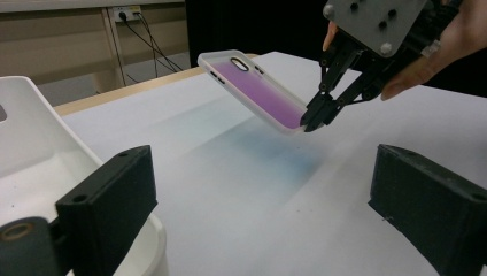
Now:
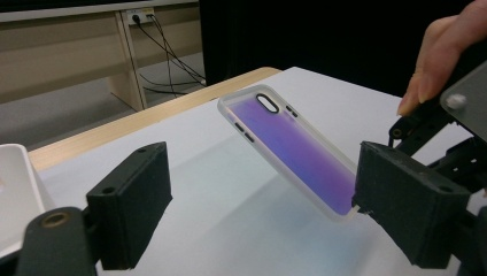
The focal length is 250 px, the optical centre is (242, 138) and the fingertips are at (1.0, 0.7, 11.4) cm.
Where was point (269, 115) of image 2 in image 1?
[240, 72]
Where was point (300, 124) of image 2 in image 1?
[265, 79]
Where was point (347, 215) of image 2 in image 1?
[296, 129]
